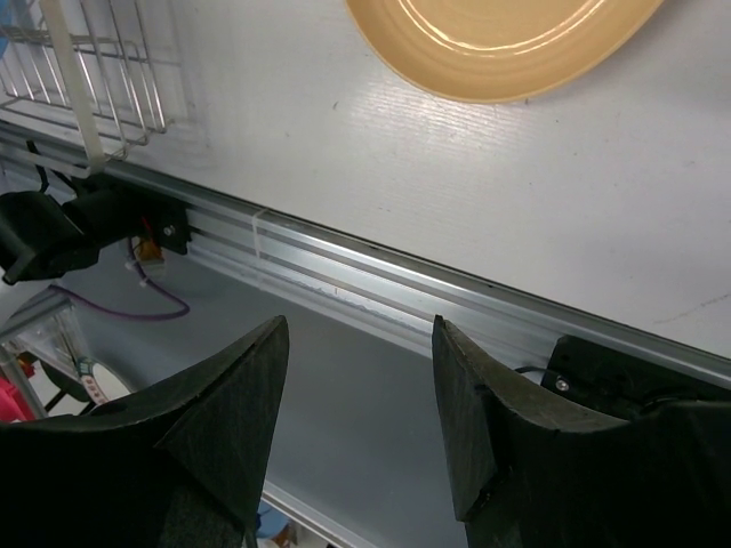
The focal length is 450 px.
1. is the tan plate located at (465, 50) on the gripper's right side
yes
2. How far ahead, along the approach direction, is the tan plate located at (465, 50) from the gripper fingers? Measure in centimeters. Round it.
20 centimeters
